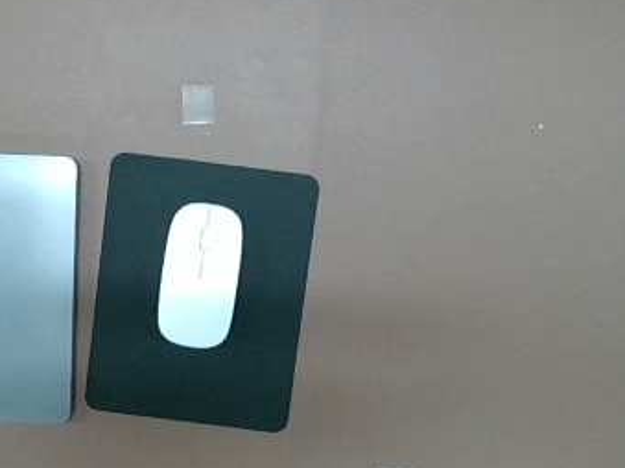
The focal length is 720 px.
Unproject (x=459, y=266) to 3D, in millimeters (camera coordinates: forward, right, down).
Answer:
(584, 113, 25)

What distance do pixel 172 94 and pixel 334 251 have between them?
0.577 ft

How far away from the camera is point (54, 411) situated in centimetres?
54.6

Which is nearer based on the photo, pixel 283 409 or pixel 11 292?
pixel 11 292

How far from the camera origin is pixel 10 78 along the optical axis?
0.52 meters

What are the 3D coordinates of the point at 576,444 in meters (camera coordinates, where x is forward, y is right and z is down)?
(0.611, 0.209, 0.169)

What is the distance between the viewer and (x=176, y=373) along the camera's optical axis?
0.56m

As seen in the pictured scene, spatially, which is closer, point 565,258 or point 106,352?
point 106,352

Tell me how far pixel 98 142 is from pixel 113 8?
0.10 metres

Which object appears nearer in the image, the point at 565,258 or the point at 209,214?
the point at 209,214

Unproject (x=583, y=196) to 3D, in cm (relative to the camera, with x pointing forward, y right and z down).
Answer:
(59.0, 20.8, -3.0)

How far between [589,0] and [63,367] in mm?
495

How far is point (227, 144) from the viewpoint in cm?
55.1

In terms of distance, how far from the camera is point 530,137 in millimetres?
580

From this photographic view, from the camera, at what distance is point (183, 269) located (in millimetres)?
555

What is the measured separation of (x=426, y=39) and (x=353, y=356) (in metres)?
0.25

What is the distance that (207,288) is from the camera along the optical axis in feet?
1.83

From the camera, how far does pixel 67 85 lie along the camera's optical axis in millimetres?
531

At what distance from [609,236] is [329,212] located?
0.22 metres

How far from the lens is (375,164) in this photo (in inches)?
22.33

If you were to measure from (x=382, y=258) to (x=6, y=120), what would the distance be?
314 mm
